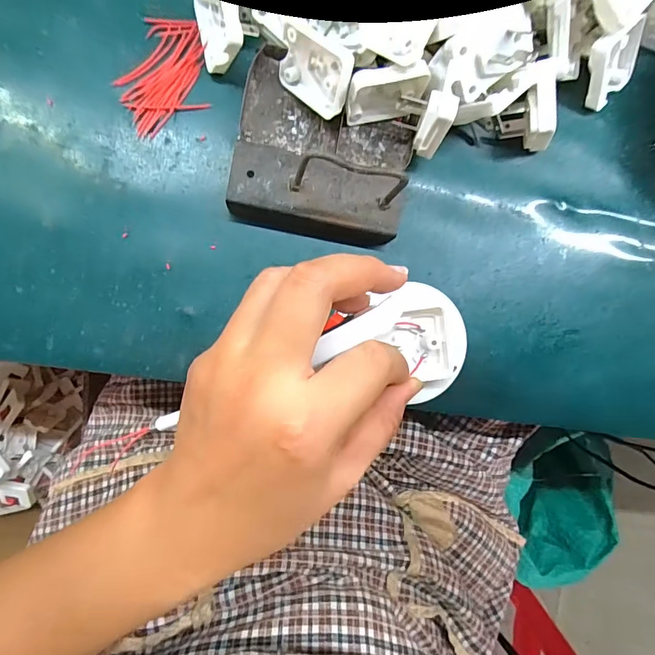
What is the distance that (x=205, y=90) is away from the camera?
0.900 ft

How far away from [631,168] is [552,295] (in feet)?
0.37

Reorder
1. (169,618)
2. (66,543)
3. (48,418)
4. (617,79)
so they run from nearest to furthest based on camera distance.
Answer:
(66,543)
(169,618)
(617,79)
(48,418)

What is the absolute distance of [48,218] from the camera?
10.42 inches

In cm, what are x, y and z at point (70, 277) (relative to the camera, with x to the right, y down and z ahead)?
(-16.3, -3.2, 26.8)

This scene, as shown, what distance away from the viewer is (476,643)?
1.034ft

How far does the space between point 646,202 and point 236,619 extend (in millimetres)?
411

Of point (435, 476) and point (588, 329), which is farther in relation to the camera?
point (435, 476)

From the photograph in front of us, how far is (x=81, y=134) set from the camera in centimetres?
26.7

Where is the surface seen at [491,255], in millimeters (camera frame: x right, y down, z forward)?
(118, -52, 304)

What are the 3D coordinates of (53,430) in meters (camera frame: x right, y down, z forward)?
(-0.428, 0.161, 0.661)

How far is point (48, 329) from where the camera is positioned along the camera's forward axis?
0.876 feet

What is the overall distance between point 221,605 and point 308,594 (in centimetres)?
5.6

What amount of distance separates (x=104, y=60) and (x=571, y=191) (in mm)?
328

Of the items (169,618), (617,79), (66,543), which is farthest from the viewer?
(617,79)

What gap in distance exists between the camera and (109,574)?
170mm

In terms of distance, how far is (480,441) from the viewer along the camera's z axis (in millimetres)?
368

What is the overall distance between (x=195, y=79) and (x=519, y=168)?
231 millimetres

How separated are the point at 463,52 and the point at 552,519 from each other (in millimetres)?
695

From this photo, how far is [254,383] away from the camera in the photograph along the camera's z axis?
152 millimetres

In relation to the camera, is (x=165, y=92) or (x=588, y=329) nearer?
(x=165, y=92)

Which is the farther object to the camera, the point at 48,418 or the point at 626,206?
the point at 48,418

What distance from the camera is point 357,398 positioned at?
0.16 metres
